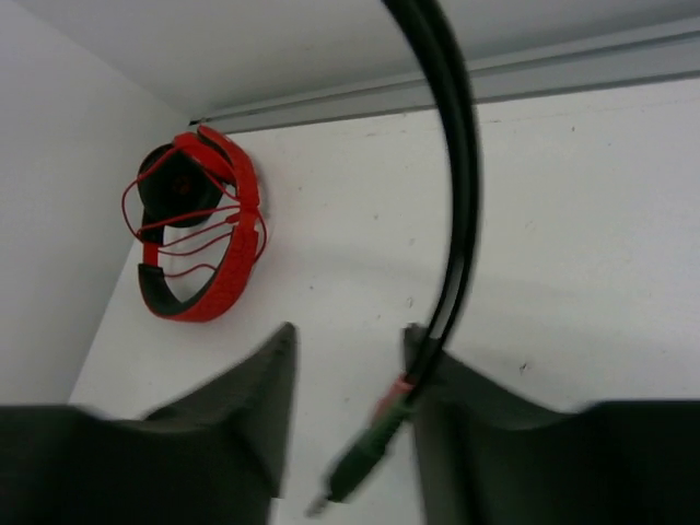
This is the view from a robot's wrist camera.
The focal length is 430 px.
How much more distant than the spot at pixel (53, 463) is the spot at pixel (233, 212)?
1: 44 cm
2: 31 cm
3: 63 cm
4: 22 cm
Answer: 1
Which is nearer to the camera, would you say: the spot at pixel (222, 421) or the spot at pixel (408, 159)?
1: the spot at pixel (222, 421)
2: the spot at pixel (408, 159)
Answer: 1
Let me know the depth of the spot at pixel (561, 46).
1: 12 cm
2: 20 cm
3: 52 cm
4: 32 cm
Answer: 4
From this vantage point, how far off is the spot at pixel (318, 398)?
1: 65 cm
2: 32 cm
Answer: 2
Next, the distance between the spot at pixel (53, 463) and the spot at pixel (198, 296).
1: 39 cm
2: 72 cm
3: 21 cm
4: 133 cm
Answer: 1
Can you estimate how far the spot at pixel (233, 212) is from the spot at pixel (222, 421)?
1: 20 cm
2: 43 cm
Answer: 2
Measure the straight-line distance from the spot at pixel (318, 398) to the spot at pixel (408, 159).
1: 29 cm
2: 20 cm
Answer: 2
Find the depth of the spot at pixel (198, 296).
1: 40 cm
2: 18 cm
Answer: 1
